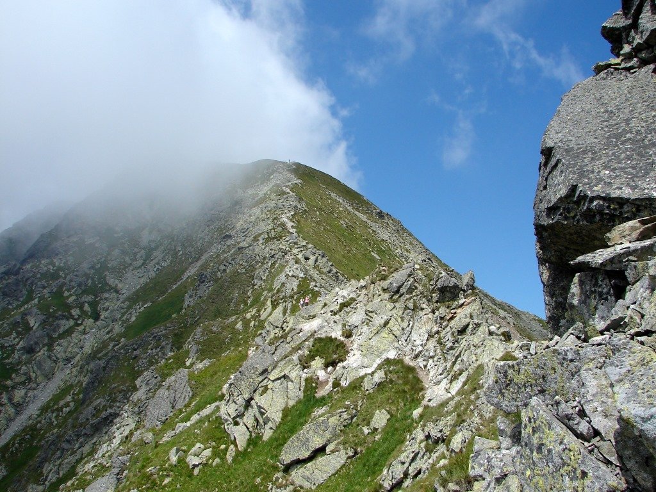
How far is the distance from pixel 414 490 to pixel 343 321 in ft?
64.5

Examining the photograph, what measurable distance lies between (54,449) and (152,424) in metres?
36.3

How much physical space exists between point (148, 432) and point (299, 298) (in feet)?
77.5

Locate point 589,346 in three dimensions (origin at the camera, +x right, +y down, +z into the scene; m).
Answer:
(6.19, 2.38, 9.81)

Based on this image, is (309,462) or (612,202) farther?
(309,462)

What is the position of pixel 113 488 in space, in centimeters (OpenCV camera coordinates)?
(-1729, 1956, 3341)

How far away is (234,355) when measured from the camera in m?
51.4

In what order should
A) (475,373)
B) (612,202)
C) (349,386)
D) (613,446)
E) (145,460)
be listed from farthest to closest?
(145,460) → (349,386) → (475,373) → (612,202) → (613,446)

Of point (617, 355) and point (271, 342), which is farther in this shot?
point (271, 342)

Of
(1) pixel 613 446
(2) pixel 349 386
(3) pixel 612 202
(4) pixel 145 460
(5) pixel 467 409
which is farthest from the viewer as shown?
(4) pixel 145 460

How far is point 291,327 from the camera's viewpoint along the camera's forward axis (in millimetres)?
41438

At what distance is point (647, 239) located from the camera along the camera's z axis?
425 inches

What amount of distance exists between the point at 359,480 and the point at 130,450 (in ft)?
106

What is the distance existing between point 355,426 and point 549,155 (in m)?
16.1

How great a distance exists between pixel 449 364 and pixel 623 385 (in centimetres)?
1501

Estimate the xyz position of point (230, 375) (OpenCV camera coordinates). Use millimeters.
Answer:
(-9728, 13002, 41500)

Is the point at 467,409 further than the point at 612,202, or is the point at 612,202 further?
the point at 467,409

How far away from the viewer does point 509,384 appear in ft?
40.9

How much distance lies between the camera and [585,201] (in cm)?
1258

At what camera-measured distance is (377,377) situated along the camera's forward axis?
1001 inches

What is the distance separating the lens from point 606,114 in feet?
46.9

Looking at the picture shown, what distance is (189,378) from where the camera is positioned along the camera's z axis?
162ft

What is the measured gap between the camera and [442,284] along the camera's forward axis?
28375 mm
